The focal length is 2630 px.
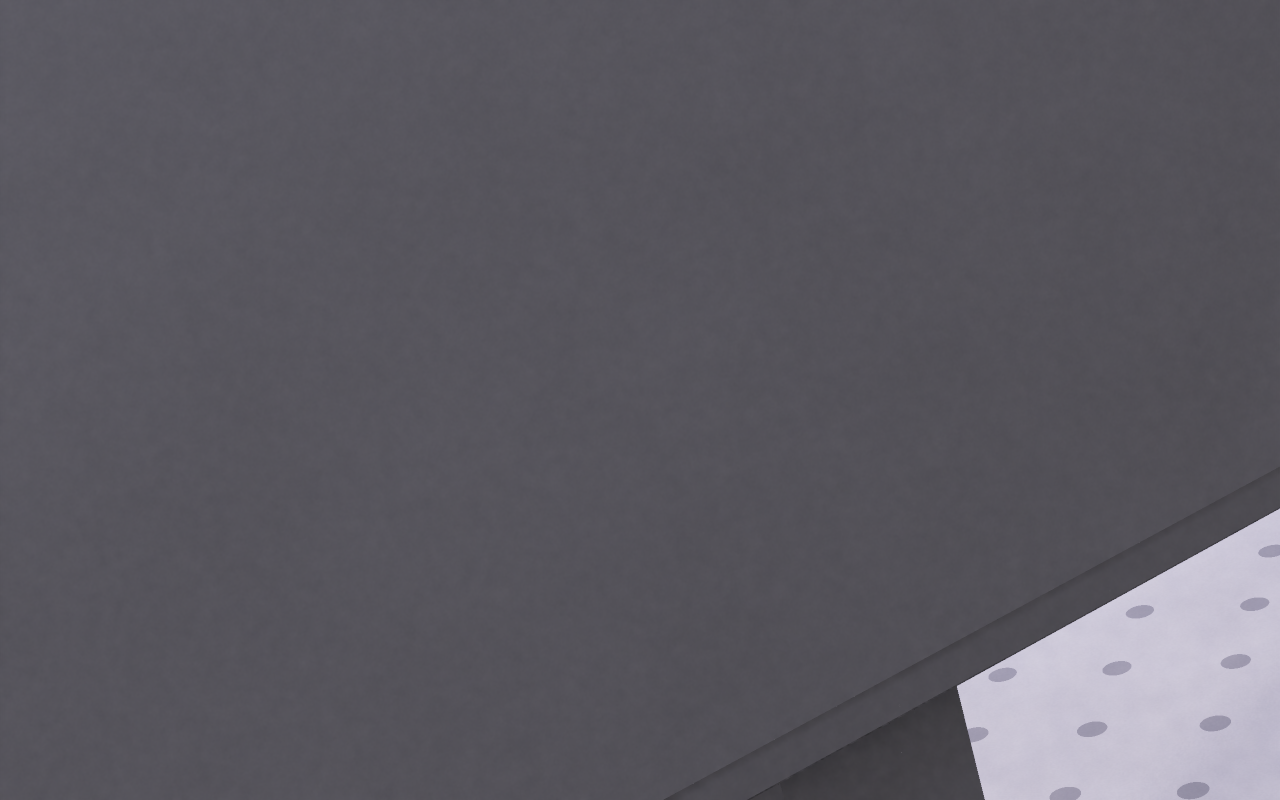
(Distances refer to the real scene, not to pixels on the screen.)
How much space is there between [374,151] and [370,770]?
0.133 meters

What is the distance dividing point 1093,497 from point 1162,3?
0.403 feet

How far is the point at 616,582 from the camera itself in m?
0.591

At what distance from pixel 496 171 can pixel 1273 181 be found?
0.222 m

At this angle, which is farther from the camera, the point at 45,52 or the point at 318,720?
the point at 318,720

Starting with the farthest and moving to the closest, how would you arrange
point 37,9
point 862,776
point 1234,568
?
point 1234,568
point 862,776
point 37,9

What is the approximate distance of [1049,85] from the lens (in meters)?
0.629

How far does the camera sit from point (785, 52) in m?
0.590

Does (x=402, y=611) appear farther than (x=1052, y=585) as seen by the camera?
No

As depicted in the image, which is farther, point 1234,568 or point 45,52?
point 1234,568

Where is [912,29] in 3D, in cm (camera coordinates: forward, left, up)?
(60.6, -6.3, 8.5)

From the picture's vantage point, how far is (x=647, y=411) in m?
0.587

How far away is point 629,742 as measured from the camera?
1.968ft

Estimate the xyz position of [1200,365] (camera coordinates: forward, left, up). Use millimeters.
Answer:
(668, -142, 9)

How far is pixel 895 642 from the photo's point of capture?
2.079 feet

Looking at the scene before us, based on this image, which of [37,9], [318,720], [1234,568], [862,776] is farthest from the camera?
[1234,568]

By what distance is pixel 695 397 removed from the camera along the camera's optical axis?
23.35 inches

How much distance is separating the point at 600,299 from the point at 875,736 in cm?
14.4

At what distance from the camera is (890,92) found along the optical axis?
0.606 meters

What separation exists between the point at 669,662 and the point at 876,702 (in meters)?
0.061

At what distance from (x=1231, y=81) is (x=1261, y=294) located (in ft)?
0.185

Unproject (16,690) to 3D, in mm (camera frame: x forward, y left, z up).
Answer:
(524, 124, -58)

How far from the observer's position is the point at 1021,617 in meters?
0.653
